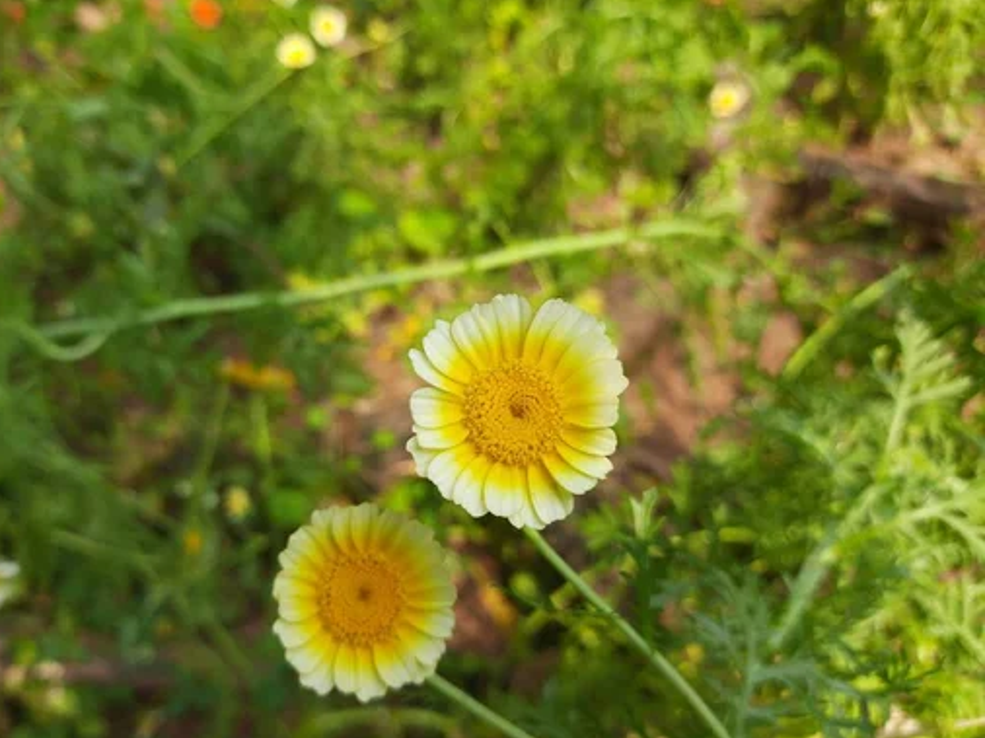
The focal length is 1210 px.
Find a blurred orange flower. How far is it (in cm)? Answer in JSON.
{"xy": [255, 374], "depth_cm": 47.5}
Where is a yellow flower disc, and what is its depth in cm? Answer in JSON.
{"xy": [516, 407], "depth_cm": 27.3}
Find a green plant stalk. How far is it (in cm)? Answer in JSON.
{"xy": [261, 300], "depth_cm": 39.1}
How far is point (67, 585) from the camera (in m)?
0.455
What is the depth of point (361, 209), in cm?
50.1
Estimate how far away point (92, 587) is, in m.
0.461
